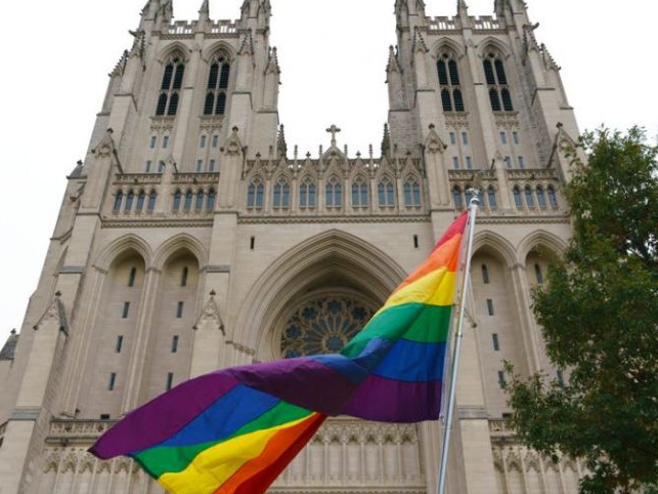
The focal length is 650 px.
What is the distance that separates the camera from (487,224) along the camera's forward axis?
2585 centimetres

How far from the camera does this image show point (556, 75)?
105 ft

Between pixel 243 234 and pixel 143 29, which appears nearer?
pixel 243 234

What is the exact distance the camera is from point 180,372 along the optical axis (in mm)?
24035

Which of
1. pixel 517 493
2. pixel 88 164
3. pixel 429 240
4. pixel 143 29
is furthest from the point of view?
pixel 143 29

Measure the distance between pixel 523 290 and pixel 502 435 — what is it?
19.5 ft

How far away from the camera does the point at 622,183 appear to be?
481 inches

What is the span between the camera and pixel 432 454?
2083cm

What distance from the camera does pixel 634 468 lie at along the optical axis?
997 cm

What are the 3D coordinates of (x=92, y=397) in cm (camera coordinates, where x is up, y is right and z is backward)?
(-530, -834, -2338)

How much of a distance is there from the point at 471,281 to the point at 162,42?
2294 cm

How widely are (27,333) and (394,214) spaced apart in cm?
1486

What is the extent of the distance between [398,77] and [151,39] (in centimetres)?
1386

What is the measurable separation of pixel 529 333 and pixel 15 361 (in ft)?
61.8

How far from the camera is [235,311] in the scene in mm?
24089

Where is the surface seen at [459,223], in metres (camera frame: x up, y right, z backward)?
(0.37, 2.12, -10.52)

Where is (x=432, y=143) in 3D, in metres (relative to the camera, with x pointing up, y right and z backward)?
(4.39, 4.42, -27.89)

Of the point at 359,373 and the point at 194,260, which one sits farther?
the point at 194,260

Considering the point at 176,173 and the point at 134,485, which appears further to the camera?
the point at 176,173

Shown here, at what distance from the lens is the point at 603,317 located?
10859 mm

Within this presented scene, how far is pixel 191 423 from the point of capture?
26.8 feet

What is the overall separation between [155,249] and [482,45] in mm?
21095

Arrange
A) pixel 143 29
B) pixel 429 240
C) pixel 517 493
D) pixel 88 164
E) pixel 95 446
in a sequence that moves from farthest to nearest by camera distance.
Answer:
1. pixel 143 29
2. pixel 88 164
3. pixel 429 240
4. pixel 517 493
5. pixel 95 446
